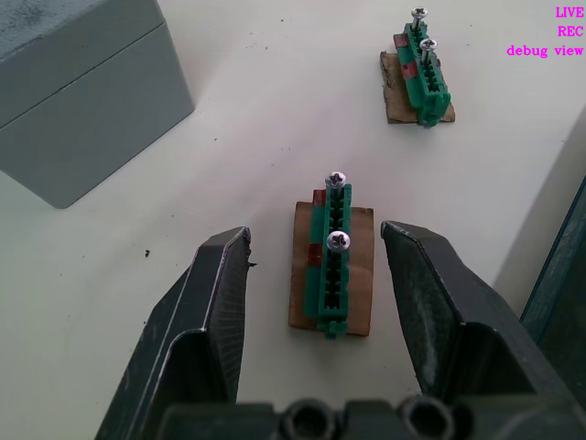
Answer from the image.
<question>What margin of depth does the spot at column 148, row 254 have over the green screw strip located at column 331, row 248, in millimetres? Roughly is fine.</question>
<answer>23 millimeters</answer>
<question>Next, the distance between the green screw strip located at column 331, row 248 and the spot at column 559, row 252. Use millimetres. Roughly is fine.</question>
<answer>78 millimeters</answer>
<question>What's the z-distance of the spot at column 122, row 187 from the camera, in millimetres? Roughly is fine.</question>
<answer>138 millimeters</answer>
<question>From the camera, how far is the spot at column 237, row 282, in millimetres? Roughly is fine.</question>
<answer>82 millimeters</answer>
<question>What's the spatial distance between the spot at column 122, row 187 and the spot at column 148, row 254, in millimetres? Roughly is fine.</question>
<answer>31 millimeters</answer>
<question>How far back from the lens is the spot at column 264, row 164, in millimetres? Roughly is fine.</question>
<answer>138 millimeters</answer>
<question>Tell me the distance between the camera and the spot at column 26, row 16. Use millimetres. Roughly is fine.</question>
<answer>92 millimeters</answer>
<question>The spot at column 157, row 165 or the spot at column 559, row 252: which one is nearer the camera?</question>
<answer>the spot at column 559, row 252</answer>
